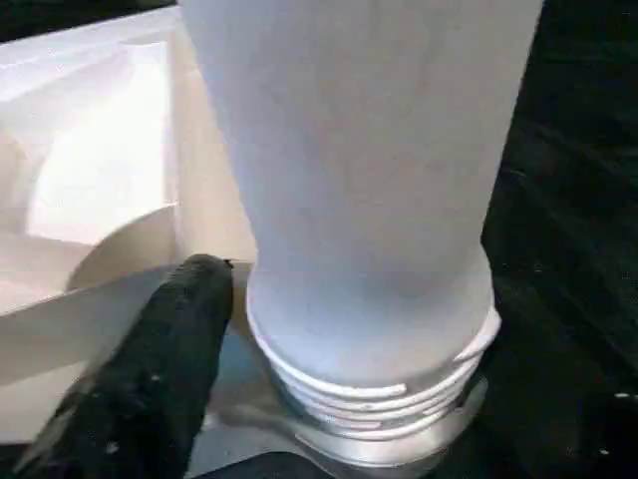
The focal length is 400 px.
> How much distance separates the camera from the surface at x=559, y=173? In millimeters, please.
I'd say 159 millimeters.
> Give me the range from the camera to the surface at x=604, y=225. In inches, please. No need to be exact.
The camera is 5 inches from the surface at x=604, y=225.
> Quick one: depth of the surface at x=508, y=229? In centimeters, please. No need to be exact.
14 centimeters.
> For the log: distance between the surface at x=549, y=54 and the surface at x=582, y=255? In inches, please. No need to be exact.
I get 6 inches.
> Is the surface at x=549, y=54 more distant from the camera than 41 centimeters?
No.
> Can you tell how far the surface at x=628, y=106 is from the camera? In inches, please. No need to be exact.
Close to 7 inches.
